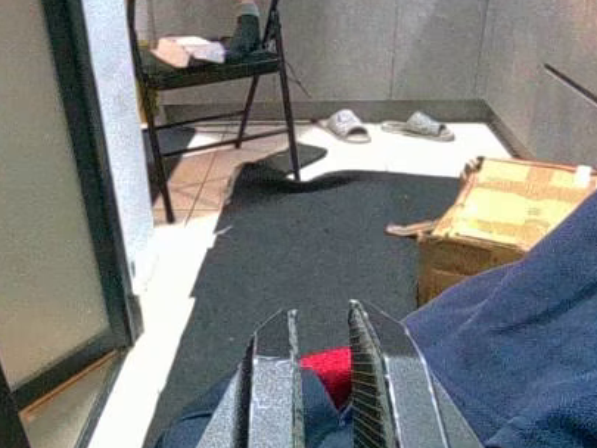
- the cardboard box near (522, 205) depth: 1154 millimeters
- nearer item, pixel (47, 2) vs pixel (367, 432): Pixel (367, 432)
- Distance (the cardboard box near (522, 205), pixel (538, 338)): 973 millimeters
- lens-to-pixel (538, 338) distance: 238 millimeters
- depth to pixel (72, 370): 1013 millimeters
- front-most of pixel (89, 204), pixel (391, 338): Pixel (391, 338)
- distance between pixel (391, 338) and pixel (64, 131): 921 millimeters
